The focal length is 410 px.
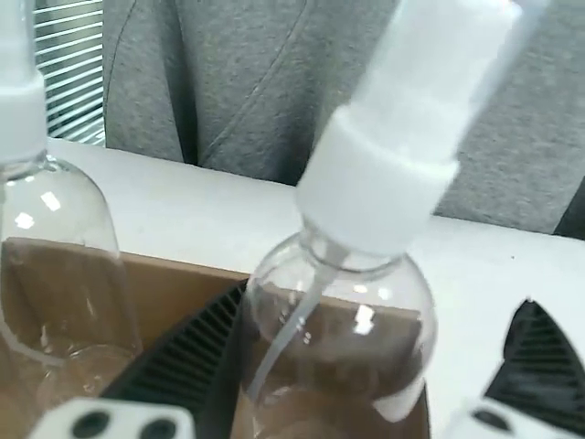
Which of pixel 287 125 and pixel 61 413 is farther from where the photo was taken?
pixel 287 125

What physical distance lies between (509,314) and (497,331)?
0.59 inches

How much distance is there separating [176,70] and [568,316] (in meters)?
0.292

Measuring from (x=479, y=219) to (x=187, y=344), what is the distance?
0.228 metres

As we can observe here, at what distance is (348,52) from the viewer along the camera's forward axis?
0.247 meters

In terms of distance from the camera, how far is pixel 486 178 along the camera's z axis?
10.04 inches

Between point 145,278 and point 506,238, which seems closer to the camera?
point 145,278

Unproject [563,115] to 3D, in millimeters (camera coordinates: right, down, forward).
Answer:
(152, -55, 230)

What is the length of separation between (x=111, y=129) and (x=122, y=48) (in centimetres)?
6.2

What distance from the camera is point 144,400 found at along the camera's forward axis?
0.082m

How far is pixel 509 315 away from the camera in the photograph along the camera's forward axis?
21.0 cm

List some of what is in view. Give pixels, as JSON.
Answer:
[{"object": "tilted bottle", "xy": [338, 320]}]

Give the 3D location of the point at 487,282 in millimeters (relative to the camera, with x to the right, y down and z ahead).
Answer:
(110, 37, 228)

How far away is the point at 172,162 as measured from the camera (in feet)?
1.046

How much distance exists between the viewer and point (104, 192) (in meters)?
0.284

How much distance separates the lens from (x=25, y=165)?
3.84 inches

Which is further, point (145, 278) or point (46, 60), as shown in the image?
point (46, 60)

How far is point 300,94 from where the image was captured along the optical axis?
28.8 centimetres
